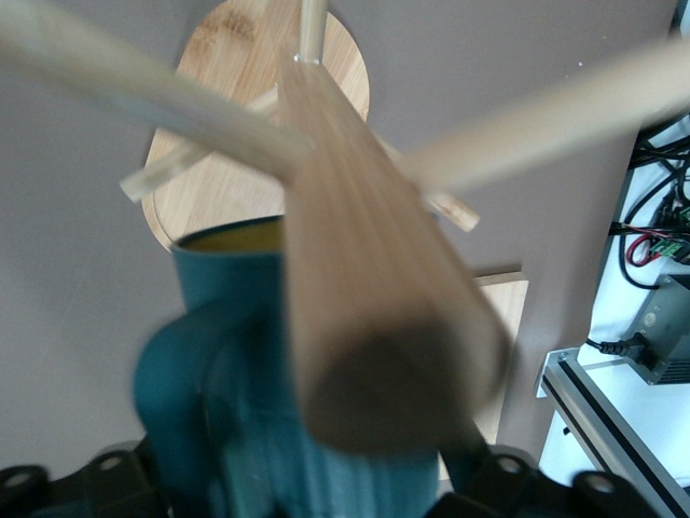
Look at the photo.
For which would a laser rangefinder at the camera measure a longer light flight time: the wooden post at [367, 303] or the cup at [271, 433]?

The cup

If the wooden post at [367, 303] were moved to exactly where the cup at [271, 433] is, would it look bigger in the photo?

No

